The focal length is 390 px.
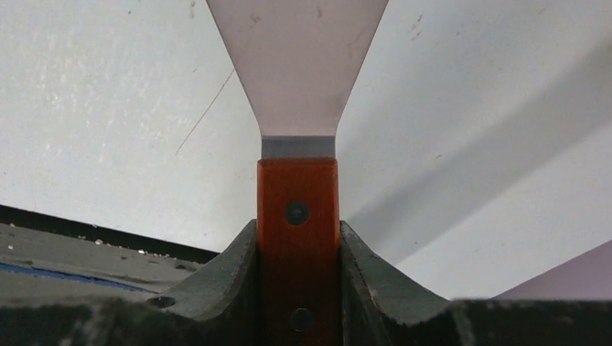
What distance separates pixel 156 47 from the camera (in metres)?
0.18

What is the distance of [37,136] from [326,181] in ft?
0.61

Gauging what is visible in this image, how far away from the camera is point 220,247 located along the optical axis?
322 millimetres

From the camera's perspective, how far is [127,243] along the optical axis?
300mm

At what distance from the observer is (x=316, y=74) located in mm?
107

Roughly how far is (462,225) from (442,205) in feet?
0.14

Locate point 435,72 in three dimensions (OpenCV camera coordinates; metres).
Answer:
(0.071, -0.055, 0.217)

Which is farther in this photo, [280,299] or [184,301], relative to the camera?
[280,299]

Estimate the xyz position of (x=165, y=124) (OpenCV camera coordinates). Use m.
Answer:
(-0.079, -0.027, 0.220)

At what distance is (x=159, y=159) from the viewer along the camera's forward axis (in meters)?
0.24

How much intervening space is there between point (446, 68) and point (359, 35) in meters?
0.13

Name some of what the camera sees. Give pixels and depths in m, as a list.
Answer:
- scraper [298, 53]: 0.103 m

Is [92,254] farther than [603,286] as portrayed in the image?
No

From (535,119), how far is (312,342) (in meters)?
0.23

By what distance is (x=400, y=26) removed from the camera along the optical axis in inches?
7.63

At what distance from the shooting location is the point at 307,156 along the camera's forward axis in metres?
0.12

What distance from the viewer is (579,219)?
14.33 inches

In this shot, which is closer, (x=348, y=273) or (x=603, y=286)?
(x=348, y=273)
